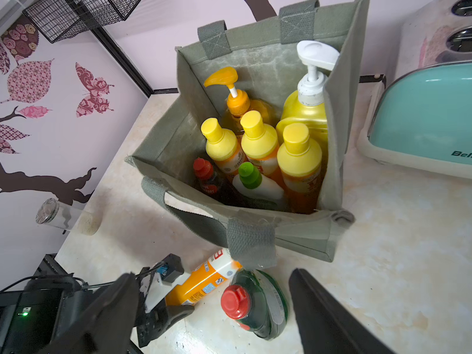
The mint toaster at (440, 122), relative to the gripper: left side or right side?
A. right
B. left
Answer: A.
Is the green red-capped Fairy bottle at (256, 303) found on the right side of the jaws from the camera's view?
A. No
B. Yes
Answer: B.
According to the camera on the gripper, do we move up or down to point at the mint toaster at (440, 122)?
A. up
B. down
Answer: A.
